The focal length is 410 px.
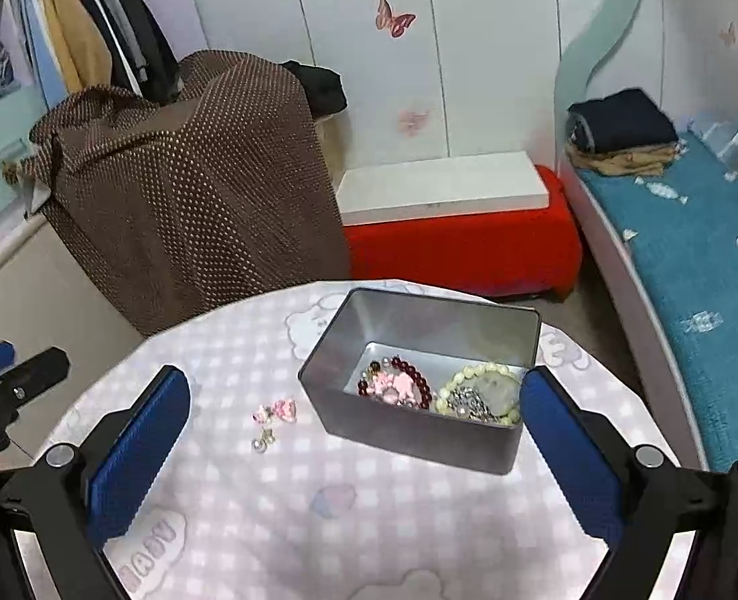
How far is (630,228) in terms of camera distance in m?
0.825

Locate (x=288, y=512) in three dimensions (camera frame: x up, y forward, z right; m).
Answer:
(-0.150, 0.259, -0.054)

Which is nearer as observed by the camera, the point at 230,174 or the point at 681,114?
the point at 230,174

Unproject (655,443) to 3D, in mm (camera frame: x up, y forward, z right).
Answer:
(-108, 231, 203)

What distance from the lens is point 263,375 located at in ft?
1.184

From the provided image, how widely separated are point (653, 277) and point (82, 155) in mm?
1191

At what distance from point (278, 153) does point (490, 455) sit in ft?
2.534

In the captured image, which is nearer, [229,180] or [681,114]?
[229,180]

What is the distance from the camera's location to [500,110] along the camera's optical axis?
1.198m

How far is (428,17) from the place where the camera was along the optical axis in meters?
1.023

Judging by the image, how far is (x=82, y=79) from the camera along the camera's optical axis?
0.762 meters

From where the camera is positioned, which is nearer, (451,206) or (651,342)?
(651,342)

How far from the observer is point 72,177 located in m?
0.675

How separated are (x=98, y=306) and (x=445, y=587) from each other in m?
1.007

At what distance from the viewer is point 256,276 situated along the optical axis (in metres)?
0.740

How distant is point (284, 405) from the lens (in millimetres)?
324

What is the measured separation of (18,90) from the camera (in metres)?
0.629

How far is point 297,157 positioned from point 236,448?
2.478 ft

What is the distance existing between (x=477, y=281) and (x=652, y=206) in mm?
570

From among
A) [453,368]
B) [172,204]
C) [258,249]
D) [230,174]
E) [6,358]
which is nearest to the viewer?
[6,358]

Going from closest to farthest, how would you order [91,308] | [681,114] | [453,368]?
[453,368], [91,308], [681,114]

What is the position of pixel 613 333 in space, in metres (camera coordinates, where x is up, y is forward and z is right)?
(-0.122, 1.123, 0.756)

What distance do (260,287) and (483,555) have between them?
625 millimetres
